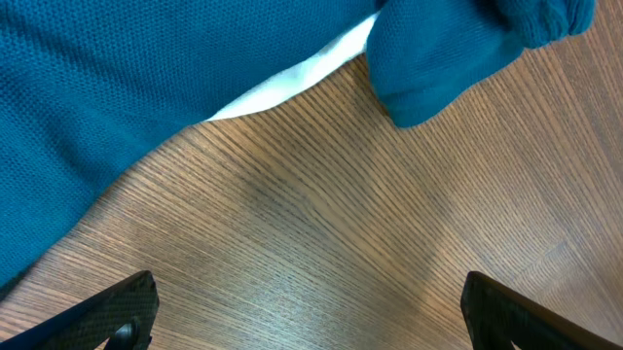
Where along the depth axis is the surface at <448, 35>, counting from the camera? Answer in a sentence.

I'd estimate 3.9 inches.

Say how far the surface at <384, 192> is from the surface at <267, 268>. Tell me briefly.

Best guess: 2.8 inches.

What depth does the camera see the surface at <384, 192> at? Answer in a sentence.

The camera is 6.2 inches from the surface at <384, 192>.

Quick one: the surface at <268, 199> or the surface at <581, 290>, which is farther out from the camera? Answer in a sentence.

I'd go with the surface at <581, 290>.

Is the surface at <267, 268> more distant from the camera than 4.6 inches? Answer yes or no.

Yes

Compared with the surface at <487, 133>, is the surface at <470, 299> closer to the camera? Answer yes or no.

Yes

